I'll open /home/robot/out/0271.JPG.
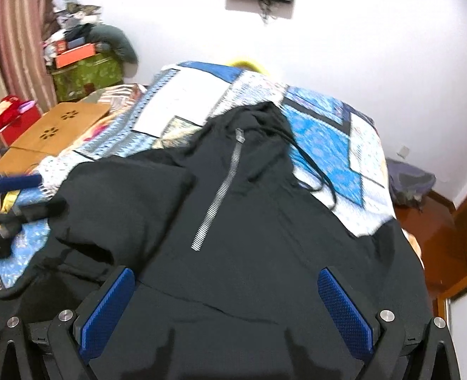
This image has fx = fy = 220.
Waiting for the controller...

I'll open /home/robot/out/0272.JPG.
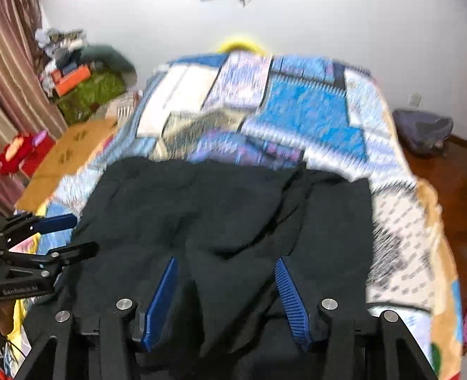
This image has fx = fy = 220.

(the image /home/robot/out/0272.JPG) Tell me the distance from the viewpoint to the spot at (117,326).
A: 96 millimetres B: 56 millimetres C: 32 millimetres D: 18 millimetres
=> B
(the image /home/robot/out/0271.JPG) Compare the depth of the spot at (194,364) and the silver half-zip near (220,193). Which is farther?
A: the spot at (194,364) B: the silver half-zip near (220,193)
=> B
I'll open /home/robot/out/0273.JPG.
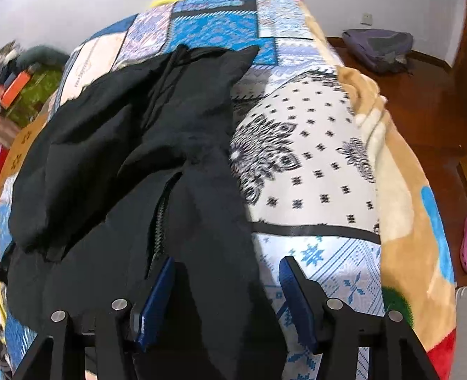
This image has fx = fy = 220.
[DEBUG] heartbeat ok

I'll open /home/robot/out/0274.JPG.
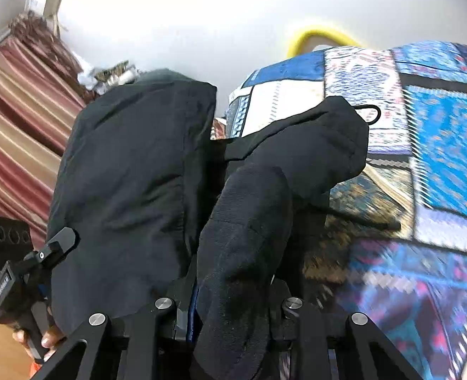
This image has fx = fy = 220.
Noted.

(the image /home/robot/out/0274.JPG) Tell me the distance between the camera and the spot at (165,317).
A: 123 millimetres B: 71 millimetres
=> B
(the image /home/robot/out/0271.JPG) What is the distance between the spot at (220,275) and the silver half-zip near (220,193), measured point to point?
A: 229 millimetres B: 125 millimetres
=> B
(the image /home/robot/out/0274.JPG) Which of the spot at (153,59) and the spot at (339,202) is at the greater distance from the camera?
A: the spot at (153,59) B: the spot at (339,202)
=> A
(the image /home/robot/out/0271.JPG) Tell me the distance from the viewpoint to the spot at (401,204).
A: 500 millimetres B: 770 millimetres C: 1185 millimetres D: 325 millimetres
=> C
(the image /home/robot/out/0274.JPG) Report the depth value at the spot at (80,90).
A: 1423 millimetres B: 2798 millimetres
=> A
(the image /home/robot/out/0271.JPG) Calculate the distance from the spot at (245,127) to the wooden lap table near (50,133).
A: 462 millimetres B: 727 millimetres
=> B
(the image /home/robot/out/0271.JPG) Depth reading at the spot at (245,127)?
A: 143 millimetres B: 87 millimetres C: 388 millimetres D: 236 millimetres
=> C
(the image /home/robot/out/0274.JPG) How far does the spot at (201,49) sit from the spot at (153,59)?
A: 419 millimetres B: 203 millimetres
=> A
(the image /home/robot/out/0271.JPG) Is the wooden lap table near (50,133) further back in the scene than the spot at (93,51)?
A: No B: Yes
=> A
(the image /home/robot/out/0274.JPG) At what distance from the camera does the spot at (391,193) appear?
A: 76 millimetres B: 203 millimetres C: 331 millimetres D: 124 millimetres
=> B
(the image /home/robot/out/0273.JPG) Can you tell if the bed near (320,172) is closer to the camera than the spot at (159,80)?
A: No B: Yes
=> B
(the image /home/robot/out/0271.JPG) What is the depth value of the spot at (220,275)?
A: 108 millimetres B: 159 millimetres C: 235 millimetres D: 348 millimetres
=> C
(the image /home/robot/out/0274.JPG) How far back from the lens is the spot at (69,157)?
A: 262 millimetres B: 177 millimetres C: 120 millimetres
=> B
